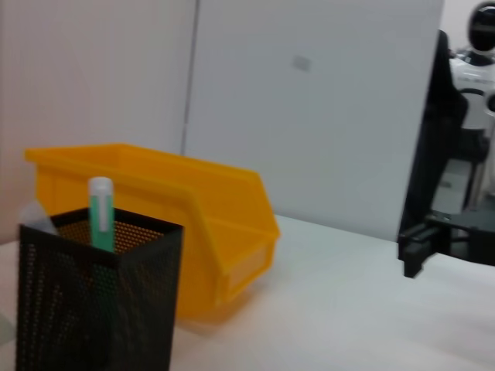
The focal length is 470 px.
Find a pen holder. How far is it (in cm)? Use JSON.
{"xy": [97, 297], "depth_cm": 25.7}
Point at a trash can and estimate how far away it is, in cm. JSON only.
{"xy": [192, 223], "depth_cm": 38.1}
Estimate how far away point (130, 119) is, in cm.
70.8
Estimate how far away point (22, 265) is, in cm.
27.6
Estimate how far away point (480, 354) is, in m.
0.43
